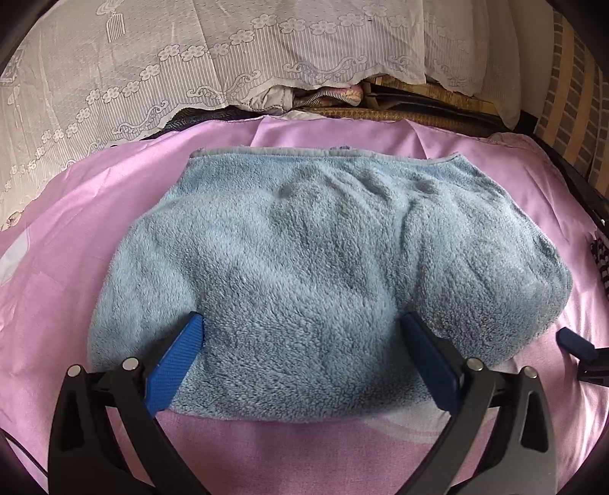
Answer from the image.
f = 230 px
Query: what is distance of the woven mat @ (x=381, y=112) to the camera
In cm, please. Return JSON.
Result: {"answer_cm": 44}
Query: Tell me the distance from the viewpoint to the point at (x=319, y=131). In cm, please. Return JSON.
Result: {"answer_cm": 31}
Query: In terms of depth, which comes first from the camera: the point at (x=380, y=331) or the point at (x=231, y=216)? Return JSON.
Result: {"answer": "point at (x=380, y=331)"}
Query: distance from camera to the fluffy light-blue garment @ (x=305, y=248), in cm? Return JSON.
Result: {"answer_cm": 13}
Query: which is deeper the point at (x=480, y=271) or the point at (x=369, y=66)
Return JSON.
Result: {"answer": "point at (x=369, y=66)"}
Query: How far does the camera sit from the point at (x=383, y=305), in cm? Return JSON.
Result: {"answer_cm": 10}
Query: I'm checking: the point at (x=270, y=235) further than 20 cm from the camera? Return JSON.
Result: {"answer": false}
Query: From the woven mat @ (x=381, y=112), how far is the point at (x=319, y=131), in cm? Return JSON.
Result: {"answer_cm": 24}
